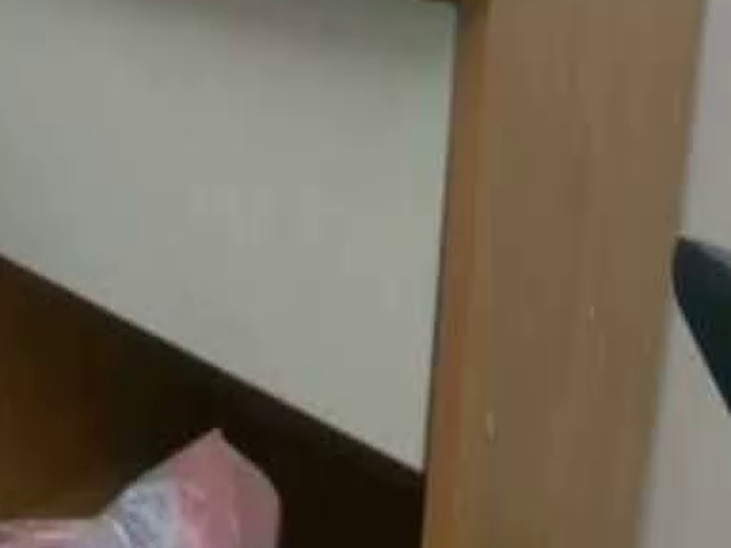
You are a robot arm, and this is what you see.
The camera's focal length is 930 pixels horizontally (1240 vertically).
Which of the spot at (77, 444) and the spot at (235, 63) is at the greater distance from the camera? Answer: The spot at (77, 444)
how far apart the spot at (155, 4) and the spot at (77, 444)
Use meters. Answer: 0.388 m
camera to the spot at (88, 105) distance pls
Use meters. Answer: 0.452 m
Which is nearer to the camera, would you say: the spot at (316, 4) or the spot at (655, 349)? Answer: The spot at (316, 4)
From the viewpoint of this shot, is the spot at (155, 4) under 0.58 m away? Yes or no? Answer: Yes
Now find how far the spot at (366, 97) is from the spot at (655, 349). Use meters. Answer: 0.356 m
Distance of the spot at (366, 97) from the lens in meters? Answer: 0.368 m
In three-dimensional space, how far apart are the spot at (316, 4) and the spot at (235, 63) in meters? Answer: 0.048 m
